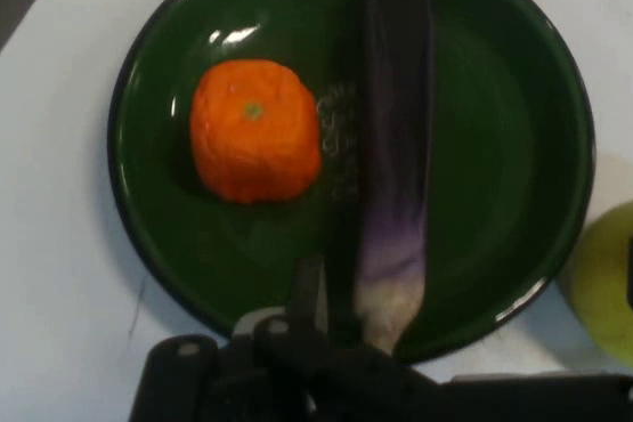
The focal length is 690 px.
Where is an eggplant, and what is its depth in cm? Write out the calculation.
Position in the image: (392, 136)
Endpoints: (361, 158), (430, 161)
Span in the image = √((430 − 361)² + (161 − 158)²) = 69 px
True span ≈ 3.1 cm
Distance = focal length × true span / span in the image = 690 × 3.1 / 69 = 31.0 cm
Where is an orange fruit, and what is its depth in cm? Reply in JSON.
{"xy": [257, 131], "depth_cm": 29.1}
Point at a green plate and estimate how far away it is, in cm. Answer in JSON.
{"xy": [517, 160], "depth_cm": 33.5}
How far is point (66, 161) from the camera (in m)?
0.335
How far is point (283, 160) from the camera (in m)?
0.295
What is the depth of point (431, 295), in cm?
30.4
